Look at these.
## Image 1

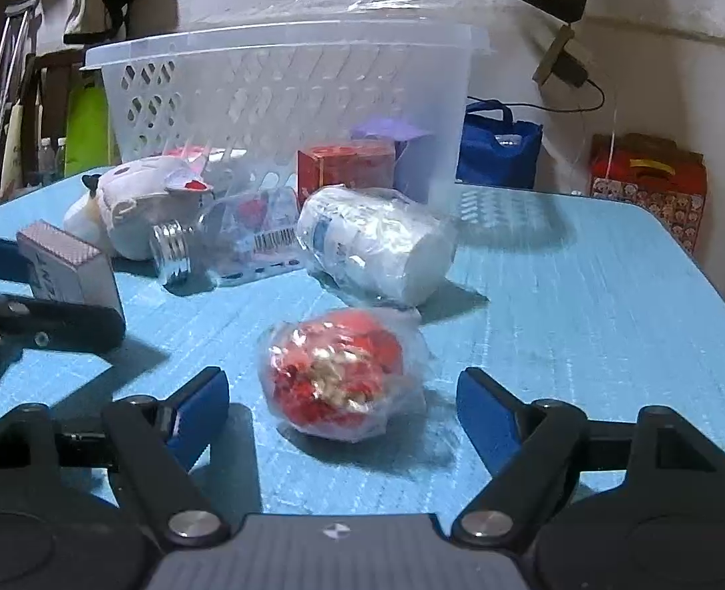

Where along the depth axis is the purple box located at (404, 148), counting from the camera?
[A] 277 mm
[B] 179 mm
A
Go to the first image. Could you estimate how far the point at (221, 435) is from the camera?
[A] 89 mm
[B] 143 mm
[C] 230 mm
B
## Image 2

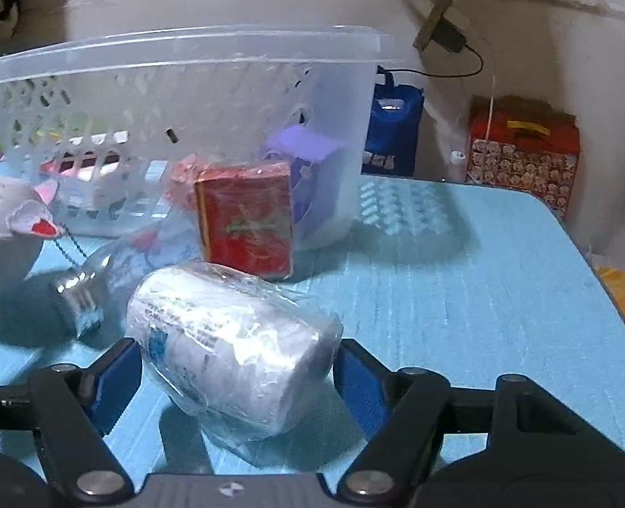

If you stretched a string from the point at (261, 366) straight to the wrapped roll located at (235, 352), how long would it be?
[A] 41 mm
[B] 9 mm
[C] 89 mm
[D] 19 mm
B
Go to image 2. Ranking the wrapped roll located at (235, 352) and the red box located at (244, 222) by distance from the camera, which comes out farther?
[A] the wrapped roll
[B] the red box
B
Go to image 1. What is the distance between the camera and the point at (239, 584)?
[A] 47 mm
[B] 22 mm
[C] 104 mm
A
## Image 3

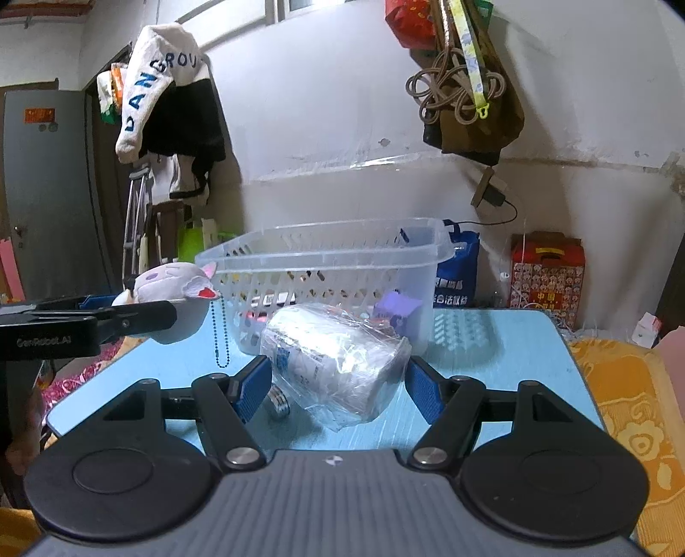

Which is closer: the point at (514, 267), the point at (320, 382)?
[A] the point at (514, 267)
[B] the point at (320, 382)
B
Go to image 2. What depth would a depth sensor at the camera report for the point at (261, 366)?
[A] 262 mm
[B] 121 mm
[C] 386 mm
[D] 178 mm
B
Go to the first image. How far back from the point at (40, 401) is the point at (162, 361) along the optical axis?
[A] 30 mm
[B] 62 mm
A
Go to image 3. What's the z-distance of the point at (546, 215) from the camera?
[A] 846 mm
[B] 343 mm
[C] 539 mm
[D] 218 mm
A
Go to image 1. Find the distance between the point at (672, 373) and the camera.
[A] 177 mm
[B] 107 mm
A
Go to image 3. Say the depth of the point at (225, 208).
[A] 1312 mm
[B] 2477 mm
A
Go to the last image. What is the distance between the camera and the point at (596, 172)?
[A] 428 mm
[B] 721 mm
B
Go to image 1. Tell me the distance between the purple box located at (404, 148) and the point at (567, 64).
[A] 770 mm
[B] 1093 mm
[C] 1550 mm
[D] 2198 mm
A
